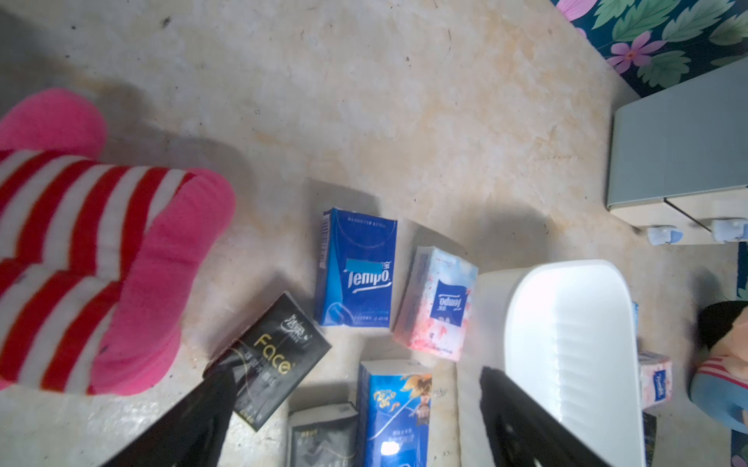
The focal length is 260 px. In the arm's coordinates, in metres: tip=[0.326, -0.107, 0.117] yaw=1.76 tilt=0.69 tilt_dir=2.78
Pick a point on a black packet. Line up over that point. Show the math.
Black packet: at (279, 349)
Where the gripper would land: (312, 331)
Error right in the picture ≈ -0.020 m
Error up in the picture ≈ -0.008 m
Picture right, in the arm's axes = (cos(yaw), sin(yaw)) = (cos(1.76), sin(1.76)) = (-0.188, 0.982)
Picture up, in the arm's axes = (-sin(yaw), cos(yaw)) = (-0.982, -0.188)
Move = error right · picture right + error up · picture up = -0.020 · (-0.188, 0.982) + (-0.008) · (-0.982, -0.188) = (0.012, -0.018) m
Goal = tip + move = (0.326, -0.107) + (0.012, -0.018) = (0.338, -0.125) m
Length of the move = √(0.012² + (-0.018)²) = 0.022 m
Lined up before moving (within 0.02 m)? 0.022 ≥ 0.02, so no
